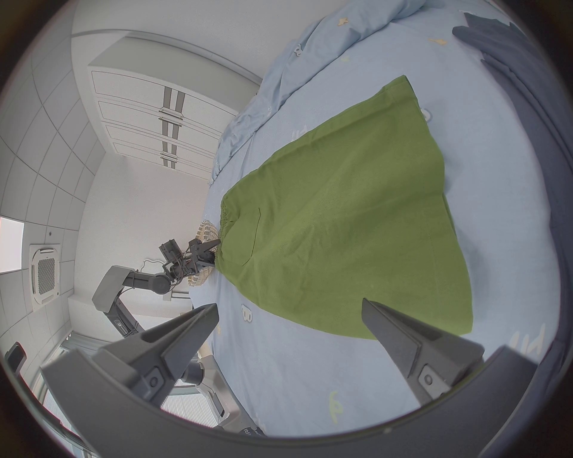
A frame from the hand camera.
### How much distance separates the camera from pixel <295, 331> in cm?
roughly 20.0cm

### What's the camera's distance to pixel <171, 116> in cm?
roughly 100.5cm

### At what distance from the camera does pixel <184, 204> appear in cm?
roughly 248.3cm

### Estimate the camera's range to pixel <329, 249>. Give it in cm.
roughly 16.4cm

